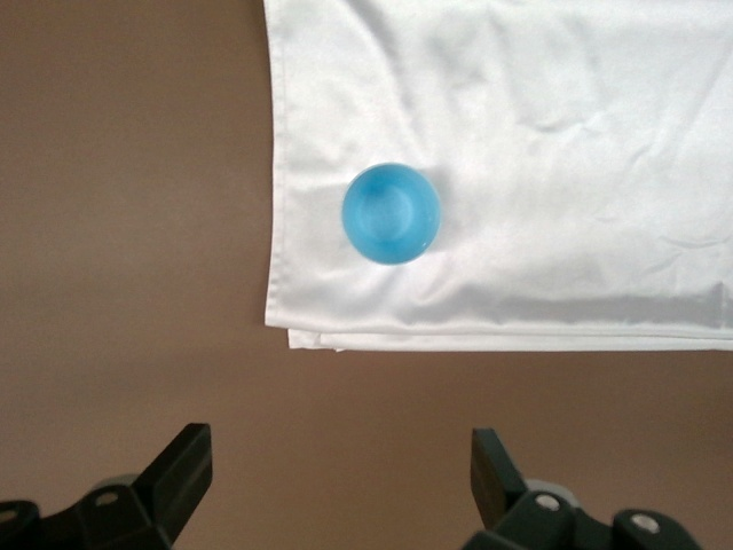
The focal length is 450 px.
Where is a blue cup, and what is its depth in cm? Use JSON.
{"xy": [391, 214], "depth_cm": 33.3}
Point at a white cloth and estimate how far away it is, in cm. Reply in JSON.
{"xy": [566, 125], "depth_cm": 40.5}
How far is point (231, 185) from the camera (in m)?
0.41
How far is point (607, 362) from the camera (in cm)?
44.2
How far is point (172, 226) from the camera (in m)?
0.41
